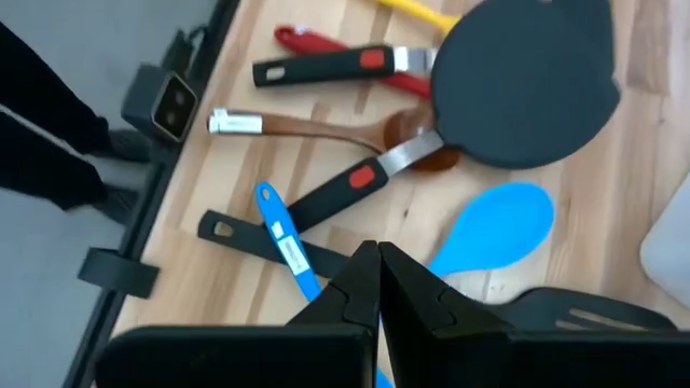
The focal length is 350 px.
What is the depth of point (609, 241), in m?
0.288
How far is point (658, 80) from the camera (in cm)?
31.8
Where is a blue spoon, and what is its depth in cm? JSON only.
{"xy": [504, 222], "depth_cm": 27.3}
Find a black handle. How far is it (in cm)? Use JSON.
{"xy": [362, 63], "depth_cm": 28.7}
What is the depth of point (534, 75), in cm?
24.9
